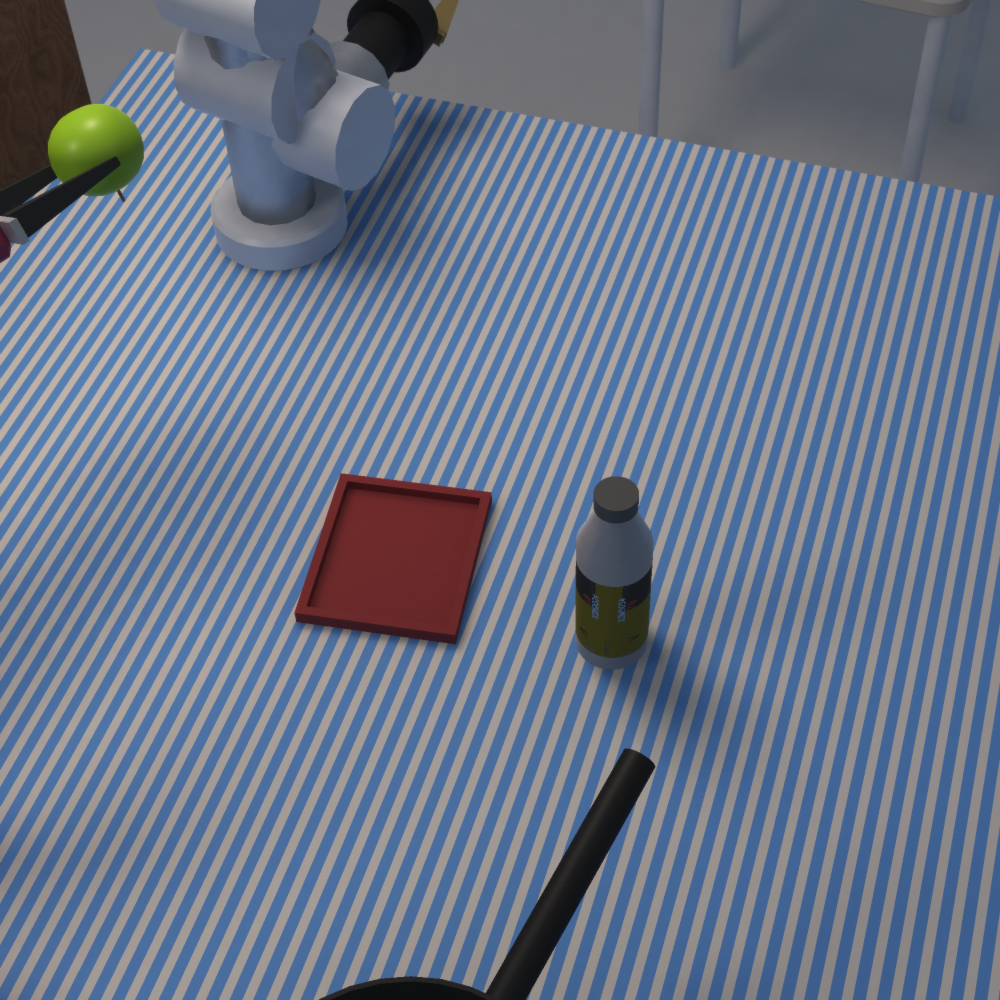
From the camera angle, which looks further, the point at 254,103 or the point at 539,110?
the point at 539,110

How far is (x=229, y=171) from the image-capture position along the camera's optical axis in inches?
62.78

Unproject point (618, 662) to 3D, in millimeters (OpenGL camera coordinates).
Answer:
(85, -117, -1210)

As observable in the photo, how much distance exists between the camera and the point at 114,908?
110.8 cm

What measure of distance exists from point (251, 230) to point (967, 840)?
794 mm

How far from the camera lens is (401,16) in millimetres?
1503

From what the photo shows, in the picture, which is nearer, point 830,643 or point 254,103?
point 830,643

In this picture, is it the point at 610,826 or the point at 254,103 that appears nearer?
the point at 610,826

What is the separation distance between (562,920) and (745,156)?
86.3 cm

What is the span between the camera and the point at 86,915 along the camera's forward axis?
1105 mm

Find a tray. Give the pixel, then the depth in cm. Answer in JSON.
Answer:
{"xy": [395, 558], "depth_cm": 128.5}

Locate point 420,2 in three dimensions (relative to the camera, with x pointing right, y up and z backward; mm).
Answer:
(-71, 447, -1511)

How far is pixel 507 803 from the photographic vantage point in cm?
114.9

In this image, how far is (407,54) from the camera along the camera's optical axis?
5.009 ft

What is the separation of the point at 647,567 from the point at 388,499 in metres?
0.264

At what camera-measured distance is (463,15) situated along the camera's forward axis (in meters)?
2.875

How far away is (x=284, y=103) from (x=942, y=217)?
23.54 inches

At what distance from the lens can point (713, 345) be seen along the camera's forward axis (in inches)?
56.11
